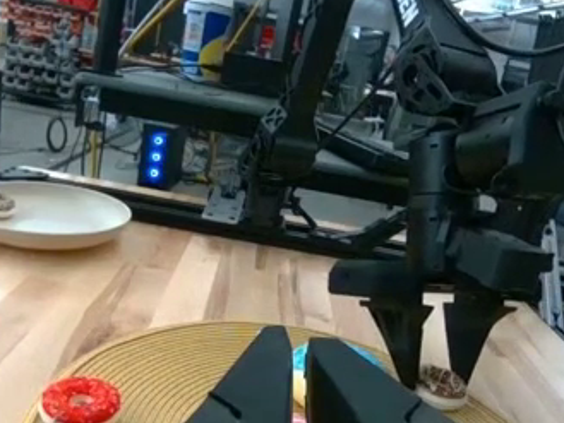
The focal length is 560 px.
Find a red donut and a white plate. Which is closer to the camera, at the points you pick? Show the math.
Red donut: pixel (79, 405), depth: about 33.1 cm
White plate: pixel (67, 218), depth: about 67.7 cm
Depths: 33.1 < 67.7
Closer: red donut
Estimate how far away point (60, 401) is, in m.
0.33
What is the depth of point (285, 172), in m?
0.74
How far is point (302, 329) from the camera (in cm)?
51.9
